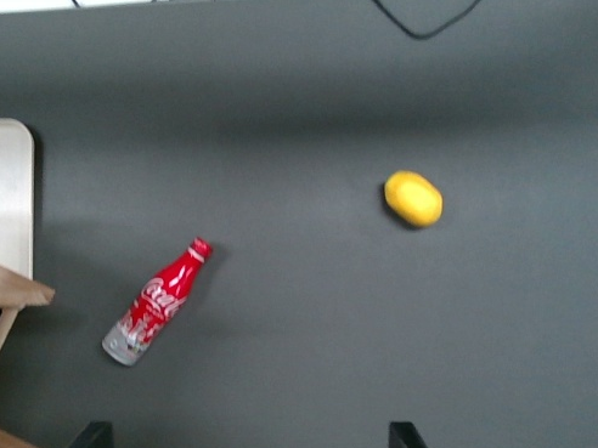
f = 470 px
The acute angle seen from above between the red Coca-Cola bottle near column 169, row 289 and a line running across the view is 51°.
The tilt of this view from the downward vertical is 6°.
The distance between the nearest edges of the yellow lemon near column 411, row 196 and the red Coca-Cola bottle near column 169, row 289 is 23.9 centimeters.
